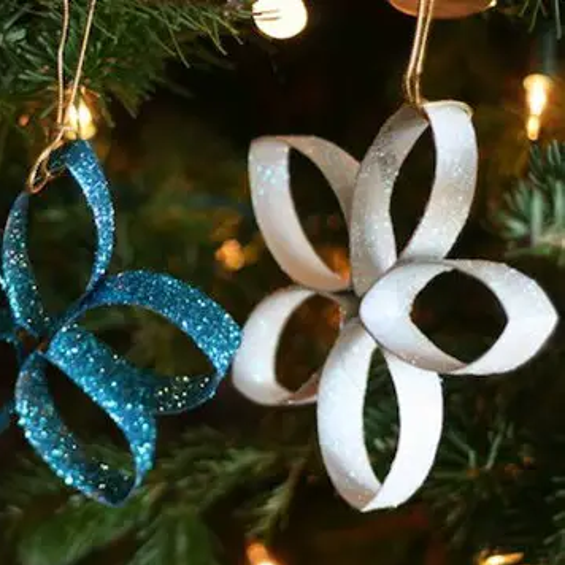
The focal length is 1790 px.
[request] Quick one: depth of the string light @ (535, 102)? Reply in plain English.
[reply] I'd say 60.2 cm.
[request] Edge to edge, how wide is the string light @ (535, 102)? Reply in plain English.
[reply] Something like 0.8 cm.
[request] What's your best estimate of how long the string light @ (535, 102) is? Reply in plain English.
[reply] It measures roughly 2.3 cm.
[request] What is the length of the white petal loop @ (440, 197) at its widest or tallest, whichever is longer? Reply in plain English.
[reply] Looks like 6.0 cm.
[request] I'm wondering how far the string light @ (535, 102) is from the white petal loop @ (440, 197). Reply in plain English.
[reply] roughly 12.2 cm
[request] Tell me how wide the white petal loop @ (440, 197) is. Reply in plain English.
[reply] Approximately 3.3 cm.
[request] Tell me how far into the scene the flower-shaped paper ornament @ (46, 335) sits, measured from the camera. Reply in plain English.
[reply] The camera is 49.4 cm from the flower-shaped paper ornament @ (46, 335).
